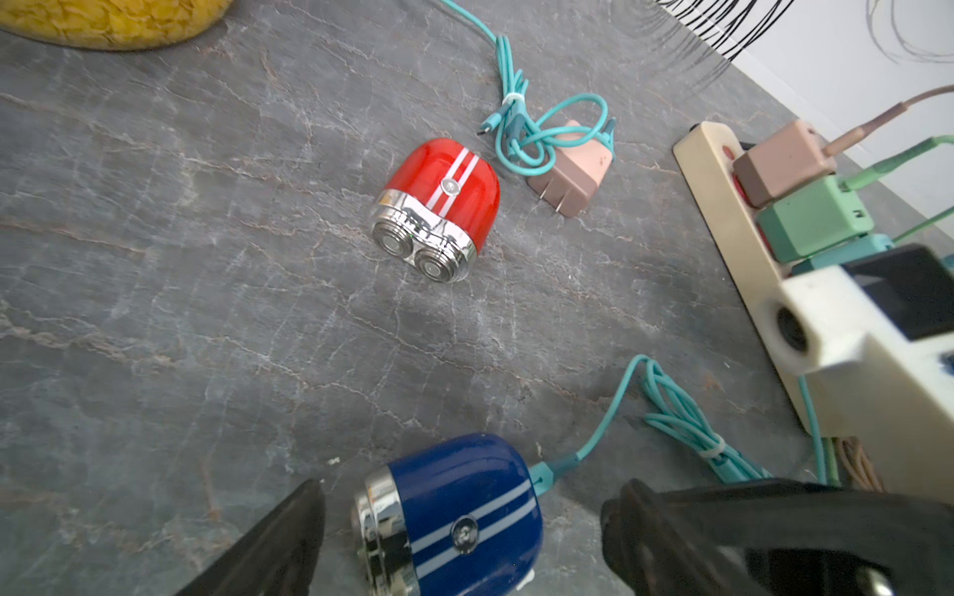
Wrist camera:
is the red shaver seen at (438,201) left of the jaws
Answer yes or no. Yes
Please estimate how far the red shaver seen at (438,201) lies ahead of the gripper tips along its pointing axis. 10.0 cm
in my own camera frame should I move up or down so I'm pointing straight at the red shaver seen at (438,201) Up
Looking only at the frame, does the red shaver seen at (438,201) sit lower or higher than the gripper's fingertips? Higher
